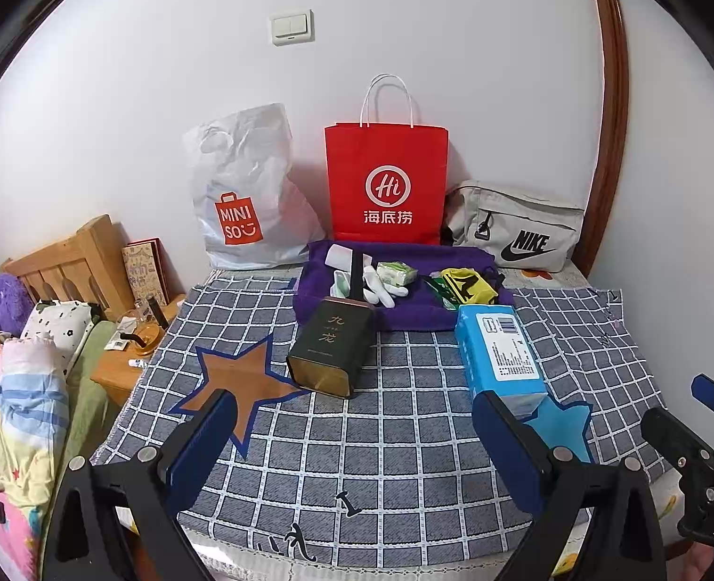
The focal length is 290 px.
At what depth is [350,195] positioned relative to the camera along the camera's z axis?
54.8cm

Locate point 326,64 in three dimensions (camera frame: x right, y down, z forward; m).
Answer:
(-0.064, -0.485, 0.479)

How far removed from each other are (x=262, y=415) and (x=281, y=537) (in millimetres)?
154

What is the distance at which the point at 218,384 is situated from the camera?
35.5 centimetres

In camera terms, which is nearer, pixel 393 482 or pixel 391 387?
pixel 393 482

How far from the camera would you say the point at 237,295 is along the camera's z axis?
509 millimetres

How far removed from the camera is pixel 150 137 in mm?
545

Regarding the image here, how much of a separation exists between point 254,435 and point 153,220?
734 mm

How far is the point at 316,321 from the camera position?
37.2 centimetres

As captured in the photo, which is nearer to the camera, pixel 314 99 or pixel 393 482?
pixel 393 482

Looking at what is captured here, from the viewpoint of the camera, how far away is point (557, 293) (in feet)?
1.69

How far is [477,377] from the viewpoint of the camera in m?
0.31

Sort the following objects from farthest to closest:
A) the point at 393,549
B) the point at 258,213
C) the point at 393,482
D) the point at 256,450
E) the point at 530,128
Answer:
the point at 530,128
the point at 258,213
the point at 256,450
the point at 393,482
the point at 393,549

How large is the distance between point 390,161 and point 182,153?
1.729 ft

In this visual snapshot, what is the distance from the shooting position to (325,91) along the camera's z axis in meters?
0.52

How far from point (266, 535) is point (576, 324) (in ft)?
1.96

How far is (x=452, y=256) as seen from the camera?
1.905 feet

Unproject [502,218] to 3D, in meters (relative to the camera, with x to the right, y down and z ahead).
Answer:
(0.302, -0.154, 0.539)

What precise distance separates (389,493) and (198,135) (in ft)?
1.97

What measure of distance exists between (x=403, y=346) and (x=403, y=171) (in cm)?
32.1

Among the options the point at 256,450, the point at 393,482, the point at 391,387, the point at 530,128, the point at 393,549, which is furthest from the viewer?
the point at 530,128

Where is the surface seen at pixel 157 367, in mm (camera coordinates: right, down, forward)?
(-308, 113, 358)

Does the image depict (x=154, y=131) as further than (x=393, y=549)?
Yes
